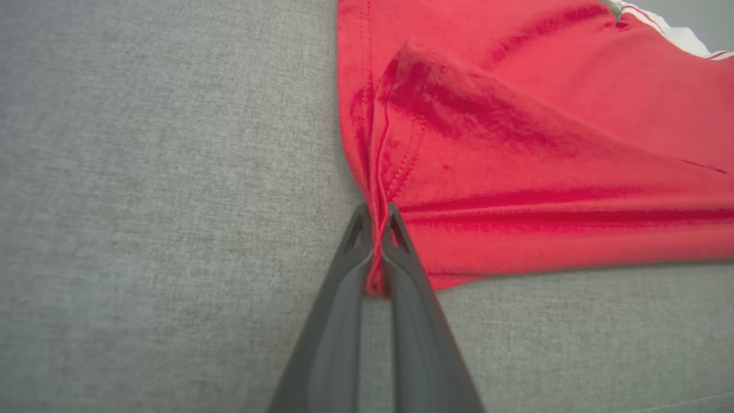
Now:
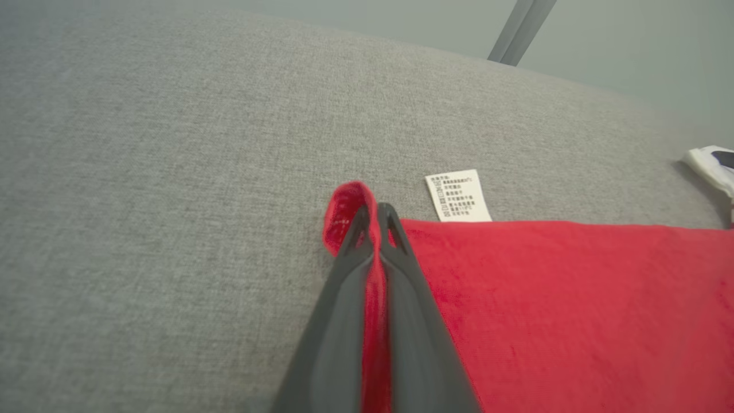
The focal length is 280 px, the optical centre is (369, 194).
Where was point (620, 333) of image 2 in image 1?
[502, 20]
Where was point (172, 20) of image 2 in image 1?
out of view
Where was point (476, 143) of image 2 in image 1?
out of view
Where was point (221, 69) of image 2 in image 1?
out of view
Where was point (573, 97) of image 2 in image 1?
out of view
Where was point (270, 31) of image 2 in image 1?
out of view
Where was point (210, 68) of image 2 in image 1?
out of view
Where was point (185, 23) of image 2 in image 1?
out of view
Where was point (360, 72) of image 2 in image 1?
out of view
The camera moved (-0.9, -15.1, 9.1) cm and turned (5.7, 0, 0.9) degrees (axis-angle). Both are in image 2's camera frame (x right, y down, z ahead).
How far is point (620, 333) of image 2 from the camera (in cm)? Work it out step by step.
In image 1: (502, 20)
Lens distortion: too large to triangulate
Depth by eye: about 10.3 cm
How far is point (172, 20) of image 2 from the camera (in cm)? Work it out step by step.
In image 1: out of view, so can't triangulate
Depth by eye: about 20.0 cm
